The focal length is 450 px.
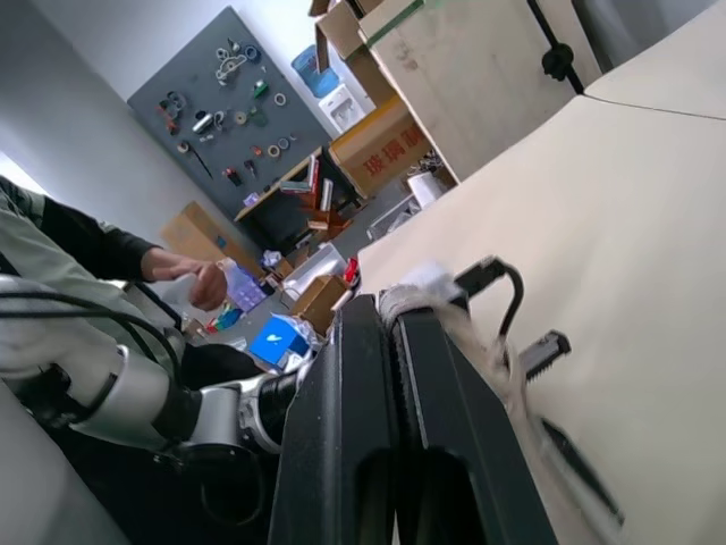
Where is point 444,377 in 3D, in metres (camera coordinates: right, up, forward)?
(0.013, -0.016, 0.067)

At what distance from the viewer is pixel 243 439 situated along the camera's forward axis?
14.08 inches

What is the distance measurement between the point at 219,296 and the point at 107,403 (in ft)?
1.568

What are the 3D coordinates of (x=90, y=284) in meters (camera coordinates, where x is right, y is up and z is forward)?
(-0.453, -0.017, 0.751)

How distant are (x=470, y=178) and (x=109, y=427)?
57.9 centimetres

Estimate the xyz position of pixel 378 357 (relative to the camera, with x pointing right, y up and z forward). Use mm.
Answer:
(3, -13, 71)

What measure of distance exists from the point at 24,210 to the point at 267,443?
0.698 metres

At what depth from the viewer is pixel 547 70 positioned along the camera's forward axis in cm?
91.1

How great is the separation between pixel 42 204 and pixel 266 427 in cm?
70.7

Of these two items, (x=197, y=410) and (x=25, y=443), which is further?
(x=197, y=410)

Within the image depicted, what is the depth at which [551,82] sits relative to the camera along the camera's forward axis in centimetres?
93.1

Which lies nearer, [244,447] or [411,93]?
[244,447]

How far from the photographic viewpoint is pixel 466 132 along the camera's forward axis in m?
1.020

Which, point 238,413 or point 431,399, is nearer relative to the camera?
point 431,399

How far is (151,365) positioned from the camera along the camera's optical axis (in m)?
0.349

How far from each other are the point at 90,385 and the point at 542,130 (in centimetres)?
64.7

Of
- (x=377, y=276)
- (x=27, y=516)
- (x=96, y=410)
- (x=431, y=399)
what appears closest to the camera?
(x=431, y=399)

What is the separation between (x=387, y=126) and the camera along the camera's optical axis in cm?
129.7

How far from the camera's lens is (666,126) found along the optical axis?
1.470 feet

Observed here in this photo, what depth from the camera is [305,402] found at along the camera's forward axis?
0.222ft

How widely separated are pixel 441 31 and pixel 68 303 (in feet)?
2.948

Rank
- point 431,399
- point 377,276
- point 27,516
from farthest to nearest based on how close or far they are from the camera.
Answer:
point 377,276
point 27,516
point 431,399

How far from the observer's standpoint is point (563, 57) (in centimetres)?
88.0
